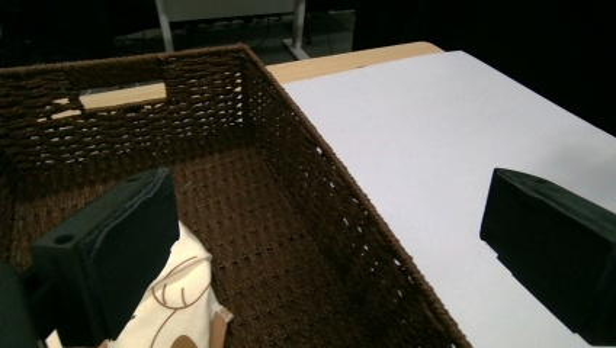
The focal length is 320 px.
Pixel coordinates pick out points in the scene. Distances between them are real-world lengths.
I want to know how far point (223, 171) is from point (207, 308). Reply in plain English.
=> The actual distance between point (223, 171) and point (207, 308) is close to 16.6 cm.
Is it point (220, 284) or point (223, 171) that's closer to the camera? Reply in plain English.
=> Comparing how far point (220, 284) and point (223, 171) are from the camera, the nearer is point (220, 284).
i need the depth for point (516, 177)
Reply in plain English.
=> Point (516, 177) sits 8.0 cm from the camera.
Point (483, 131) and point (270, 234): which is further from the camera? Reply in plain English.
=> Comparing how far point (483, 131) and point (270, 234) are from the camera, the farther is point (483, 131).
Point (207, 308) — depth? Reply in plain English.
=> Point (207, 308) appears at a camera distance of 23.9 cm.
Is point (468, 151) in excess of 80 cm from the lens?
=> No.
